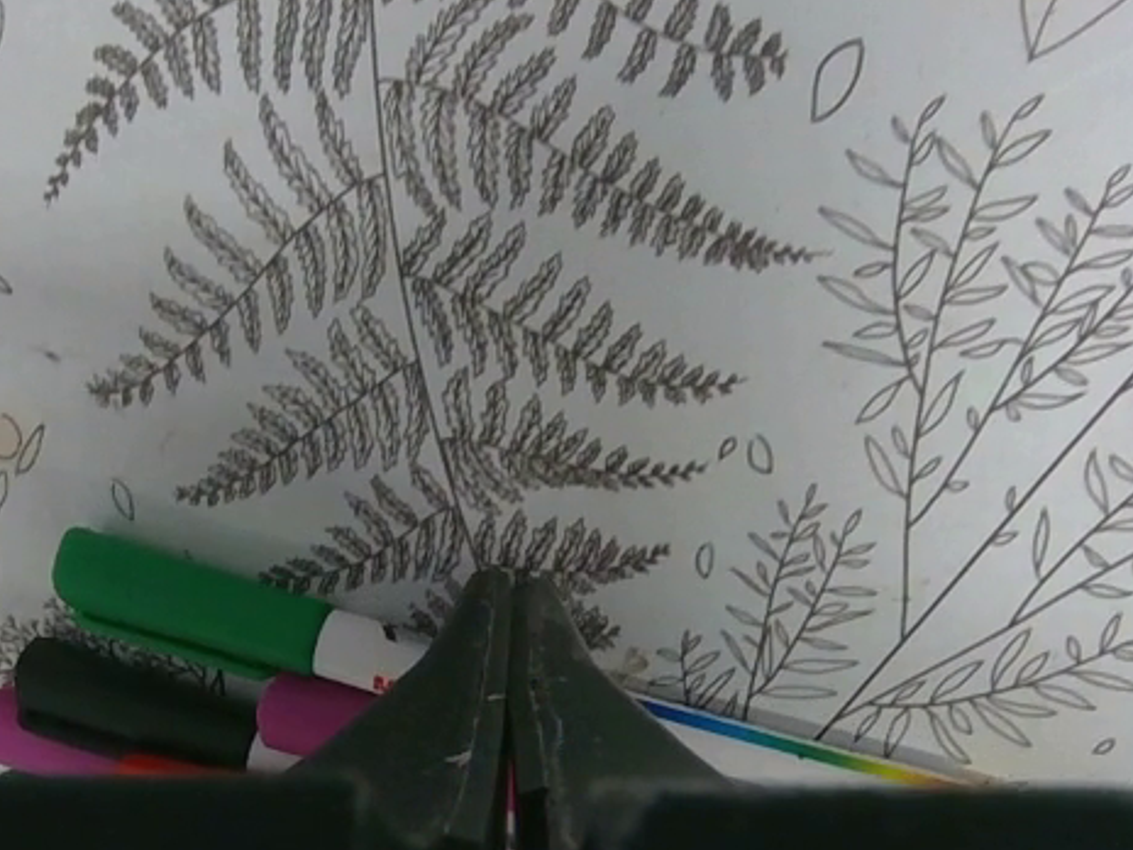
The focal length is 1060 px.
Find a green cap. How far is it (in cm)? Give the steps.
Location: (147, 597)
Opposite edges: (54, 567), (312, 650)
Span in the image = sqrt((312 - 54)^2 + (650 - 567)^2) = 271 px
Physical span ≈ 4.1 cm
Depth = focal length * physical span / span in the image = 1060 * 4.1 / 271 = 16.0 cm
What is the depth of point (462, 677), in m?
0.10
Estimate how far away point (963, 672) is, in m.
0.14
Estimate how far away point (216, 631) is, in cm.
15.4
